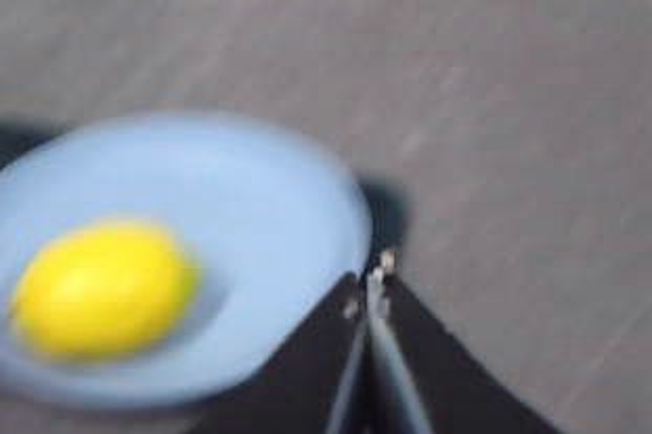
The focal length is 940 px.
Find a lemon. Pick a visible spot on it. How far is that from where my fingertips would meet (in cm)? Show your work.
Where the fingertips would meet: at (376, 341), depth ≈ 12.3 cm
Lemon: at (107, 286), depth ≈ 39.8 cm
Ahead = object depth - fingertip depth = 39.8 - 12.3 = 27.5 cm
Right of the fingertips ≈ -11.1 cm
Down from the fingertips ≈ 4.3 cm
Straight-line distance = √(ahead² + right² + down²) = √(27.5² + (-11.1)² + 4.3²) = 30.0 cm
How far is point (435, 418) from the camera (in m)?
0.089
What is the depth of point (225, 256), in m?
0.486
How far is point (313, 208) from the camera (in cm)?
50.3
